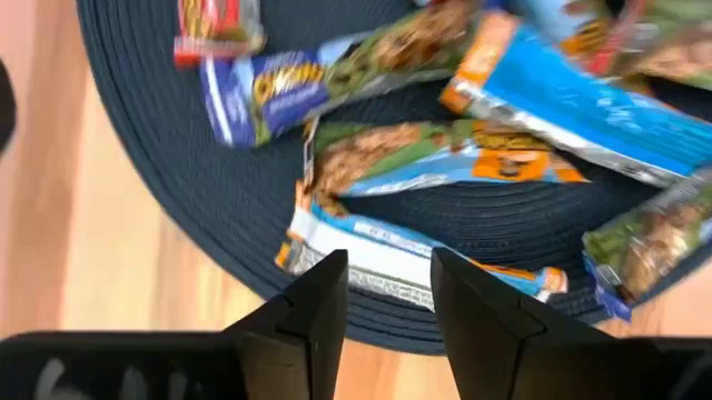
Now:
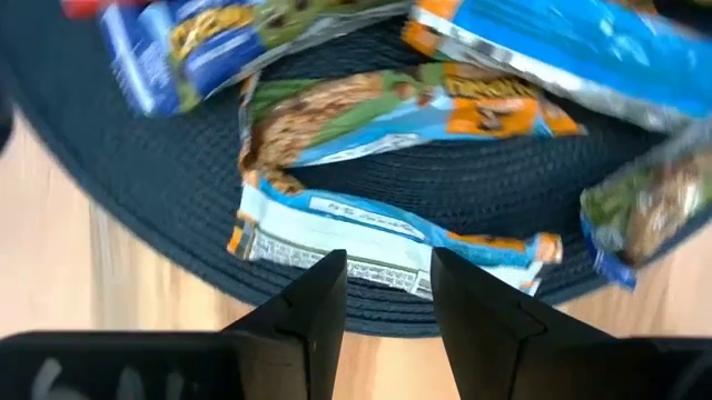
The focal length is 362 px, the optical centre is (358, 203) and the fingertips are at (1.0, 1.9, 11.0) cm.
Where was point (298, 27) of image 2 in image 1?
[358, 83]
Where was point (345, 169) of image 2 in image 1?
[385, 201]
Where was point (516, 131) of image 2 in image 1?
[530, 178]
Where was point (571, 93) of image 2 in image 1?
[576, 150]
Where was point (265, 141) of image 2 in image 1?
[324, 172]
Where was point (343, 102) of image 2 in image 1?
[389, 145]
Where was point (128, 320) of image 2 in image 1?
[180, 322]
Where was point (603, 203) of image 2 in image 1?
[603, 243]
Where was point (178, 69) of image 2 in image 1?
[256, 111]
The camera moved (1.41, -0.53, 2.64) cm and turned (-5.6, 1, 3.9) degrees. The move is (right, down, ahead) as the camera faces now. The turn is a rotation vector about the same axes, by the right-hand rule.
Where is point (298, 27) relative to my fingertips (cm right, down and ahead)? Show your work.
Match in image 1: (358, 83)
Lens distortion: small
With the camera's turn undone = (358, 83) rotated by (5.6, -1, -3.9) degrees = (342, 43)
Shift in x = 342 - 298 = 44 px
Pixels from centre = 342 - 358 = -16 px
Depth = (focal length * move right - pixels from centre * move ahead) / shift = (362 * 1.41 - (-16) * 2.64) / 44 = (510.42 - (-42.24)) / 44 = 552.66 / 44 = 12.6 cm
Right of the camera = (x - centre x) * depth / focal length = (298 - 358) * 12.6 / 362 = -2.1 cm
Down from the camera = (y - centre y) * depth / focal length = (27 - 203) * 12.6 / 362 = -6.1 cm
Offset = (right, down, depth) - fingertips = (-2.1, -6.1, 12.6) - (1.0, 1.9, 11.0) = (-3.1, -8.0, 1.6) cm
Is that point where the fingertips would close? no
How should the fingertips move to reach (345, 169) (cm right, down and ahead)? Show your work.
Match in image 1: (385, 201)
Lens distortion: small
With the camera's turn undone = (385, 201) rotated by (5.6, -1, -3.9) degrees = (377, 164)
Shift in x = 377 - 345 = 32 px
Pixels from centre = 377 - 358 = 19 px
Depth = (focal length * move right - pixels from centre * move ahead) / shift = (362 * 1.41 - 19 * 2.64) / 32 = (510.42 - 50.16) / 32 = 460.26 / 32 = 14.4 cm
Right of the camera = (x - centre x) * depth / focal length = (345 - 358) * 14.4 / 362 = -0.5 cm
Down from the camera = (y - centre y) * depth / focal length = (169 - 203) * 14.4 / 362 = -1.4 cm
Offset = (right, down, depth) - fingertips = (-0.5, -1.4, 14.4) - (1.0, 1.9, 11.0) = (-1.5, -3.3, 3.4) cm
Is that point where the fingertips would close? no
